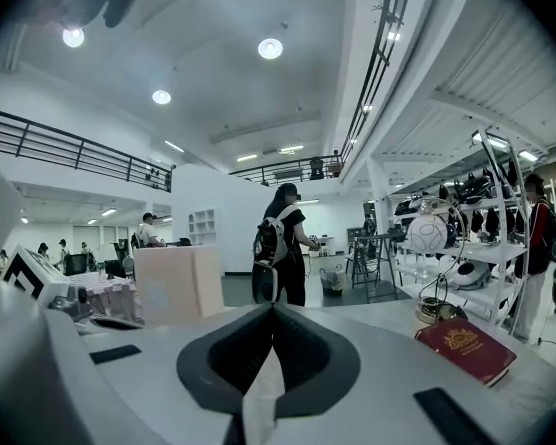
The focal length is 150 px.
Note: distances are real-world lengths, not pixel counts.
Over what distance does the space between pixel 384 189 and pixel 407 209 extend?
0.688 metres

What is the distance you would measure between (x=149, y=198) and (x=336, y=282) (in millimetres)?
5477

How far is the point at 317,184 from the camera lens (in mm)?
5248

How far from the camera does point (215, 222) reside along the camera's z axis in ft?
13.169

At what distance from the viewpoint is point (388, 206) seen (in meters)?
2.406

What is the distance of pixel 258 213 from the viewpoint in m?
4.004

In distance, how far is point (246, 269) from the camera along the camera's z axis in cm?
392.4

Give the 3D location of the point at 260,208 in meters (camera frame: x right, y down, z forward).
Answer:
(-0.469, -0.378, 4.015)

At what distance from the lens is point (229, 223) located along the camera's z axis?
4.068 meters

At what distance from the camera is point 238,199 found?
4082mm

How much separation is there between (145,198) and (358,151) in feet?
19.594

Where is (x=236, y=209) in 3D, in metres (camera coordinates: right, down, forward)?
(-1.147, -0.365, 4.069)

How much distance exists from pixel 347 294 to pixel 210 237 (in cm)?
364.1

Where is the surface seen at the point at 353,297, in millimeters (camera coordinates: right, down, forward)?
(1154, 1127, 2004)

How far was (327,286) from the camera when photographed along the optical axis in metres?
2.194

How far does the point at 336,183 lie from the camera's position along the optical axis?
16.910 feet
